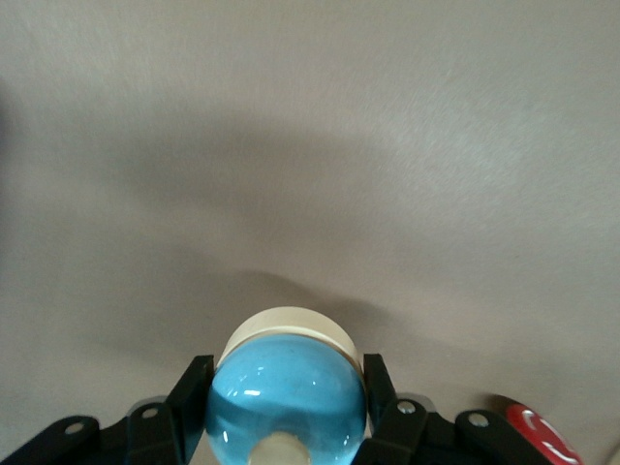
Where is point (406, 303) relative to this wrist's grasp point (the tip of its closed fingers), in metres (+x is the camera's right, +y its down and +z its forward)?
(0.058, -0.025, 0.023)

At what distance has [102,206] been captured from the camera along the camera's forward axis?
0.18 meters

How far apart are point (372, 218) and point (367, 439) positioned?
0.11m

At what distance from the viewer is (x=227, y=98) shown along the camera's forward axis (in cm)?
17.0

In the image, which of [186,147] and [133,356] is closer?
[186,147]

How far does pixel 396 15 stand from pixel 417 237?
0.325 ft

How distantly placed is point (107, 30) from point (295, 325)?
0.508 ft

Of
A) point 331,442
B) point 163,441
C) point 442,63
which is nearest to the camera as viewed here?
point 163,441

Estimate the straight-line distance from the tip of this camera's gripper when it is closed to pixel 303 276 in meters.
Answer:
0.04

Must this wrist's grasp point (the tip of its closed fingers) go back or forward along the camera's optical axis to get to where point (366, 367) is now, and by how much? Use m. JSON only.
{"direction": "back", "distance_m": 0.022}

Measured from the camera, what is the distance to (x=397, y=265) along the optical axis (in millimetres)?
183

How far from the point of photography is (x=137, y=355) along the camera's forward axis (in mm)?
200

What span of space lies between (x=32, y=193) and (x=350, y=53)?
0.17 m

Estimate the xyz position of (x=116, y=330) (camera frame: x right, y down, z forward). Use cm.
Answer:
(-10.4, 5.1, 19.8)

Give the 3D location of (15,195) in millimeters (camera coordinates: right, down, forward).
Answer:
(-148, -19, 185)

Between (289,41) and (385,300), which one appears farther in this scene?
(385,300)

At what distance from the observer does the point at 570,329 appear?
0.18 m

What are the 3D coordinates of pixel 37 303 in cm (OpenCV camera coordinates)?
(-14.6, 3.7, 19.7)

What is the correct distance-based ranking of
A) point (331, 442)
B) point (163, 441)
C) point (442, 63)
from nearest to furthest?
point (163, 441) → point (331, 442) → point (442, 63)

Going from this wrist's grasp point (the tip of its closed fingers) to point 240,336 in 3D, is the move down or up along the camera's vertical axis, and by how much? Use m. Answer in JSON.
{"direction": "up", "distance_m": 0.021}

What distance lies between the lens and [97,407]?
0.21m

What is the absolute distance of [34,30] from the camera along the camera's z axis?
16.8cm

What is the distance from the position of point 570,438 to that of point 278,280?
17.6 cm

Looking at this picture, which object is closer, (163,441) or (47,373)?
(163,441)

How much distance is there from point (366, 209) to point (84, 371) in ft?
0.58

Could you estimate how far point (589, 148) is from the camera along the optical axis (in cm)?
16.7

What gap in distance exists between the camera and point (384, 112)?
169 mm
